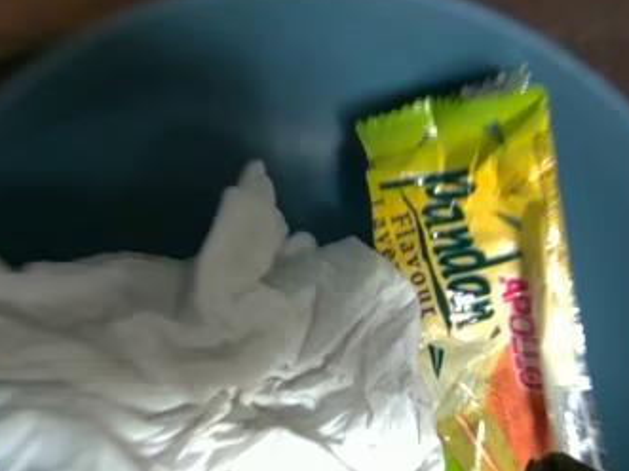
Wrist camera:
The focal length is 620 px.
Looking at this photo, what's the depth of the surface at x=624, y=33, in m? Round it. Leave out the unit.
0.22
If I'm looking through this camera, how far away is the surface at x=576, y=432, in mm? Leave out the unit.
159
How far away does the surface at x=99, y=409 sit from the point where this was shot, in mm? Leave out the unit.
130
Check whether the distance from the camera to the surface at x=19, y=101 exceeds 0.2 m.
no
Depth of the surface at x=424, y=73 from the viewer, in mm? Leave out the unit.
152
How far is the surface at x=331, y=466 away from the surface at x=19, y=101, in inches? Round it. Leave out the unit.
4
